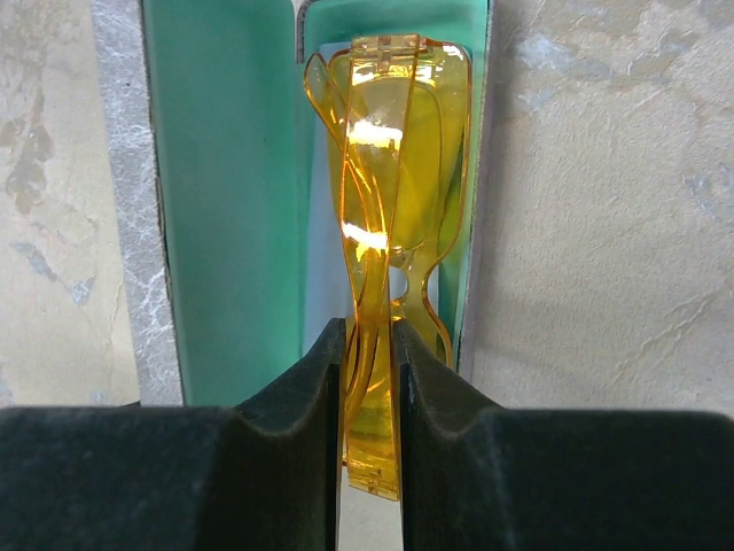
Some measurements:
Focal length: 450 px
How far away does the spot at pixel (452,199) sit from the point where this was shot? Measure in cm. approx. 13.1 cm
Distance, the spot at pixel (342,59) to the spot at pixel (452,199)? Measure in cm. approx. 5.0 cm
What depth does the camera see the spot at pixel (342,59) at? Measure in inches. approx. 4.9 in
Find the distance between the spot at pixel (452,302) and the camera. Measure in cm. approx. 14.4 cm
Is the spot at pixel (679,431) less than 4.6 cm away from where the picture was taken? yep
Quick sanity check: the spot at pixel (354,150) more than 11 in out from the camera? nope
